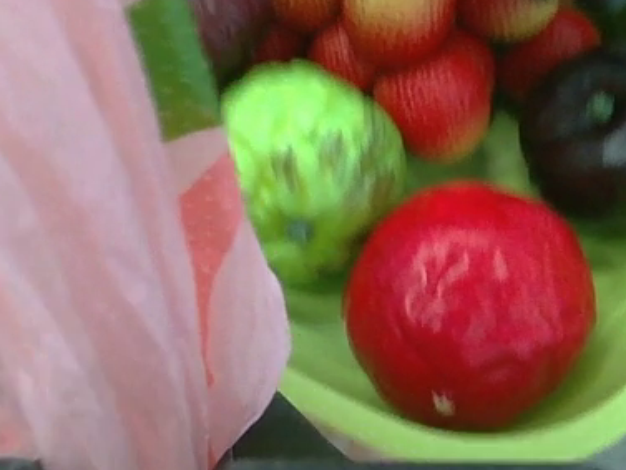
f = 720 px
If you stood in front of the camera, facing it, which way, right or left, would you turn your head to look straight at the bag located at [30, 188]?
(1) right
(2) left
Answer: (1)
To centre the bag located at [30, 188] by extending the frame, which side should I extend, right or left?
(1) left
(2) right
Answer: (1)
